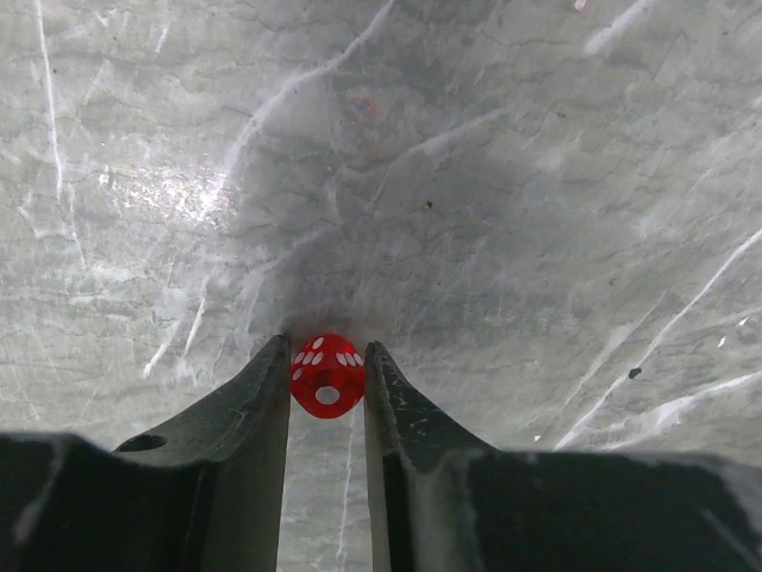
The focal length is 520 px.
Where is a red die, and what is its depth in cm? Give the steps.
Position in the image: (326, 368)
Edge pixels: (327, 334), (327, 417)
Span in the image = 417 - 334 = 83 px
Actual span ≈ 2.4 cm
Distance = focal length × actual span / span in the image = 520 × 2.4 / 83 = 15.0 cm
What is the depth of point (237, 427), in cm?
8.3
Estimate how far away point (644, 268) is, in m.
0.150
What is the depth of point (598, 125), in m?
0.128
